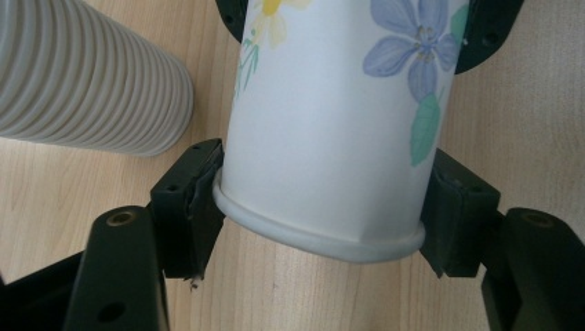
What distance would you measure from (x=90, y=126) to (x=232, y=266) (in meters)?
0.10

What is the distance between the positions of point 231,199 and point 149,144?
5.14 inches

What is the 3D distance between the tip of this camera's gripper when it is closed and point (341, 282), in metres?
0.07

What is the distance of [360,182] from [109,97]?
134 mm

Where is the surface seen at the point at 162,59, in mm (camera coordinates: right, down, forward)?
(-76, -62, 174)

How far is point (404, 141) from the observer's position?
0.198ft

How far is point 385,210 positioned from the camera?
61 mm

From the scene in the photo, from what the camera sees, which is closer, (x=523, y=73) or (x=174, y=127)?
(x=523, y=73)

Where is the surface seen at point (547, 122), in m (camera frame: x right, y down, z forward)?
(0.113, -0.019, 0.132)

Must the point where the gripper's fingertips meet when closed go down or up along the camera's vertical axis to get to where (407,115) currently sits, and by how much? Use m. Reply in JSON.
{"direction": "up", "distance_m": 0.017}

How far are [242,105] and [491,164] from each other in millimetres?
125

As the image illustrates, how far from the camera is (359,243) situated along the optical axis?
6.0 centimetres

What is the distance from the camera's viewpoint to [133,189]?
20.3cm

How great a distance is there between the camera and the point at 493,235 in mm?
71

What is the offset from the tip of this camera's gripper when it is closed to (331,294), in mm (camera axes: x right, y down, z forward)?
(11, 59, 41)

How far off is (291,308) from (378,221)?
120mm

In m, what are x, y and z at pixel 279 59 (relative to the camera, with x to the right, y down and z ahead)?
(-0.003, -0.021, 0.060)

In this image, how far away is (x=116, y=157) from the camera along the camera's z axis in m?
0.21

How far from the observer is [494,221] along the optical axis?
70 mm

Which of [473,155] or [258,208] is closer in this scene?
[258,208]

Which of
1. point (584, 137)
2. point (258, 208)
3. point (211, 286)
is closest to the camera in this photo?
point (258, 208)

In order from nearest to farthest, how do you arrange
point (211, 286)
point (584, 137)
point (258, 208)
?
point (258, 208)
point (584, 137)
point (211, 286)

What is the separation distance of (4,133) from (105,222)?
0.327 ft

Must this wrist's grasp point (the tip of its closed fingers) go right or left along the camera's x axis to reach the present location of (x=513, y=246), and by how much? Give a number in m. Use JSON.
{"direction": "right", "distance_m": 0.035}

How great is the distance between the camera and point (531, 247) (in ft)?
0.19

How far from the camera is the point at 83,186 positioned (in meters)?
0.22

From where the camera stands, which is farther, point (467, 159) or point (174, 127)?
point (174, 127)
